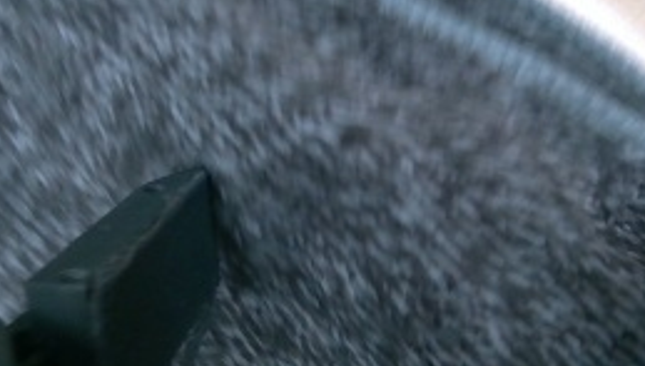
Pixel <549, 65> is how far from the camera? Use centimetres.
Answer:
9.5 centimetres.
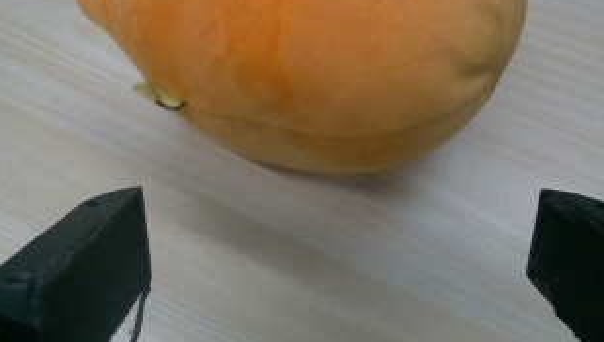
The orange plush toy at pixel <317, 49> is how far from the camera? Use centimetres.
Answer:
10.9 centimetres.
